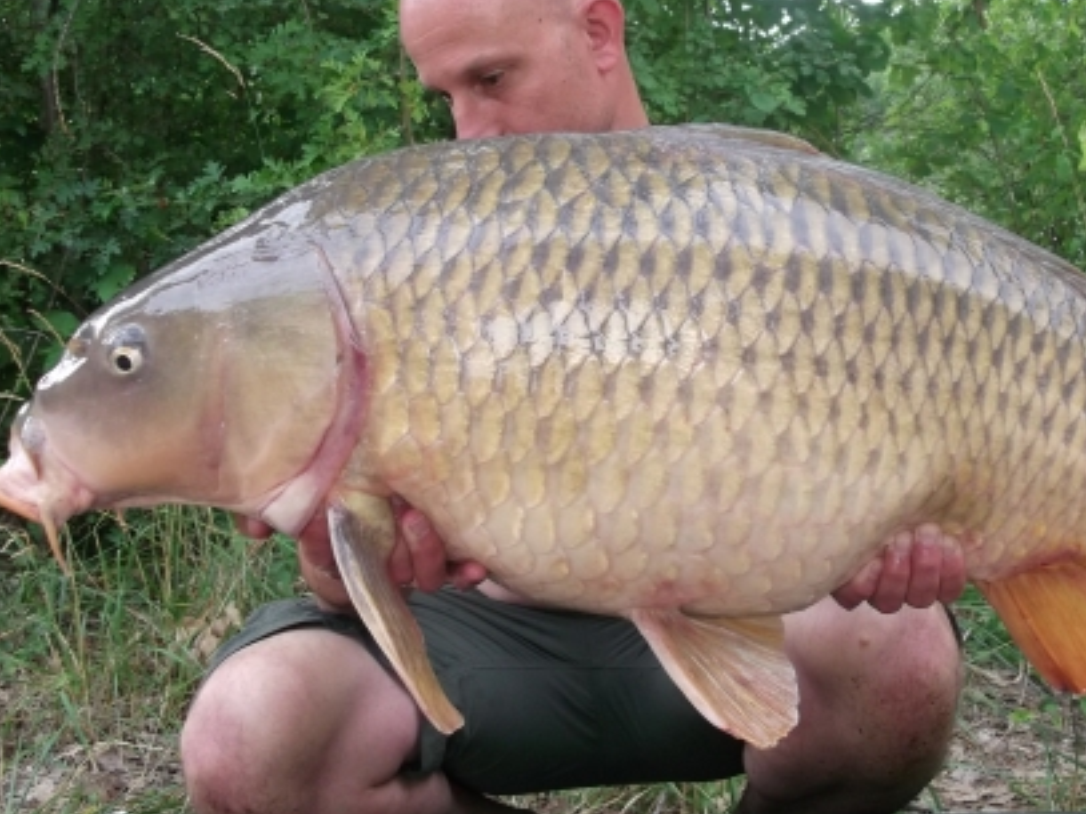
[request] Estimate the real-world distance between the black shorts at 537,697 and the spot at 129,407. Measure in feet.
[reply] Best guess: 1.6 feet.
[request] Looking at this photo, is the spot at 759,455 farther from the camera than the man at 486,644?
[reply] No
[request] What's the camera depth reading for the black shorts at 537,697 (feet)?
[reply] Close to 6.0 feet.
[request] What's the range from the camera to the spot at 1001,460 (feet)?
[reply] Its depth is about 5.1 feet.
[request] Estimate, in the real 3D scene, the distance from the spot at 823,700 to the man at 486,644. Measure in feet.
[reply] Estimated: 0.9 feet.
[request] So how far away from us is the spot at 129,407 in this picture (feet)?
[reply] About 4.9 feet from the camera.
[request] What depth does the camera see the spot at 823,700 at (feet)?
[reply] It's roughly 6.0 feet from the lens.
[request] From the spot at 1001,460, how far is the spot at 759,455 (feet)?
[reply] About 0.6 feet apart.
